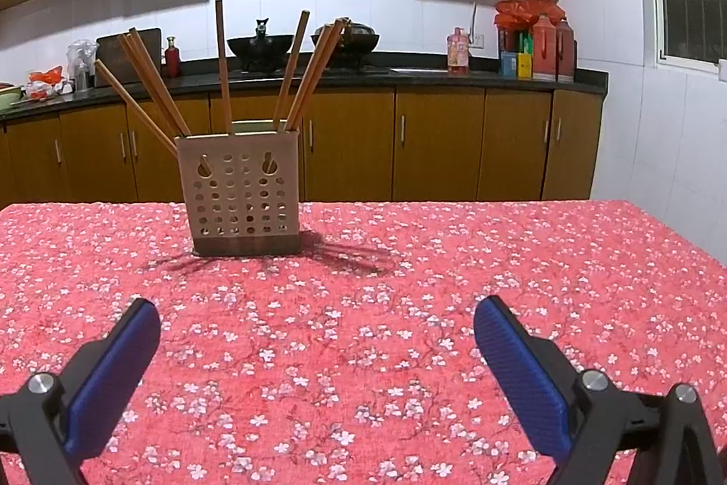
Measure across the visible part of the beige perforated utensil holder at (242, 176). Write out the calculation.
Physical span ≈ 12.8 cm
Edge pixels: (182, 190), (297, 186)
Span in the image = √((297 - 182)² + (190 - 186)²) = 115 px
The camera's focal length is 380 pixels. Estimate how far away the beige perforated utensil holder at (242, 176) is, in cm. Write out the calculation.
Distance from the camera = focal length × physical span / span in the image = 380 × 12.8 / 115 = 42.3 cm
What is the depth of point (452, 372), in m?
0.255
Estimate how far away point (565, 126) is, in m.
1.584
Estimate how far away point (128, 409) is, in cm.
21.6
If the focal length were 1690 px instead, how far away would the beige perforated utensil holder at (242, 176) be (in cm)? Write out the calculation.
Distance from the camera = focal length × physical span / span in the image = 1690 × 12.8 / 115 = 188.1 cm
